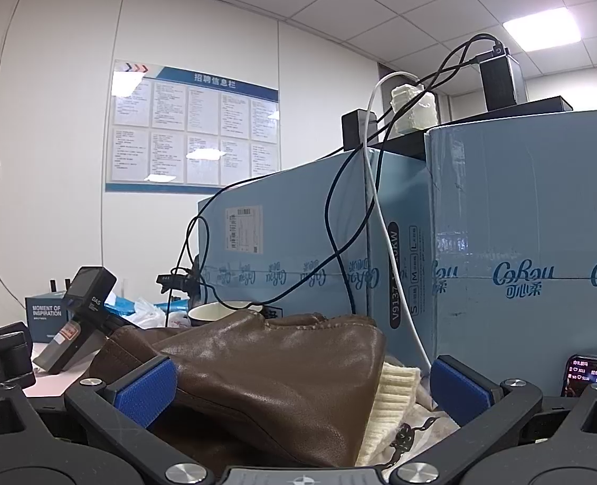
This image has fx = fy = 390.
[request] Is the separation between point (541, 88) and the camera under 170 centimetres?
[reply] Nope.
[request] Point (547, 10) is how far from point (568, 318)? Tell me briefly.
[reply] Point (568, 318) and point (547, 10) are 308.4 centimetres apart.
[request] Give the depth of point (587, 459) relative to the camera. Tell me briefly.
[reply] The range from the camera to point (587, 459) is 4.7 centimetres.
